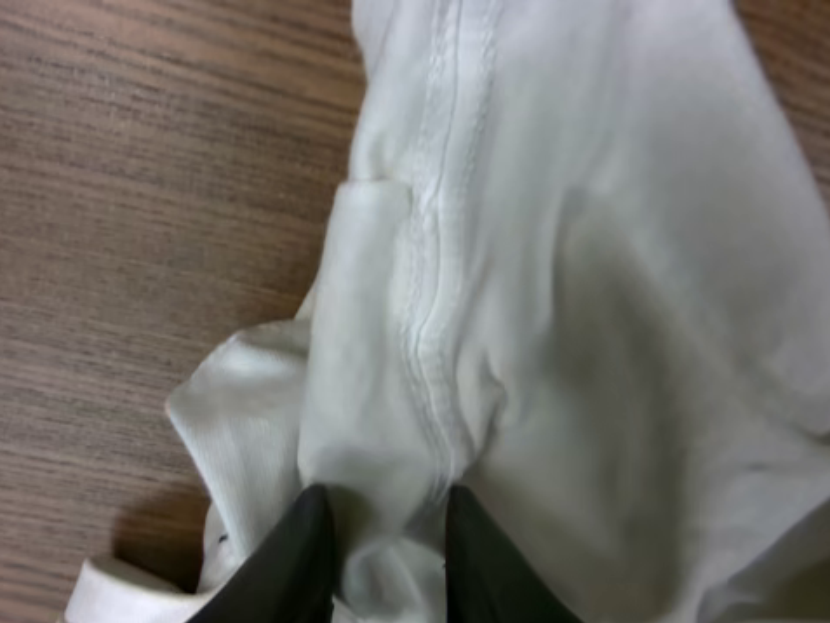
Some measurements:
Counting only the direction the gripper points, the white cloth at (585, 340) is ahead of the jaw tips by 4 cm.
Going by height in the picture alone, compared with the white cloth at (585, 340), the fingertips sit lower.
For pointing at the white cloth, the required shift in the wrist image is up.
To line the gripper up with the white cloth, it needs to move 4 cm to the right.
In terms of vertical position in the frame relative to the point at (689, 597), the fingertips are further up.
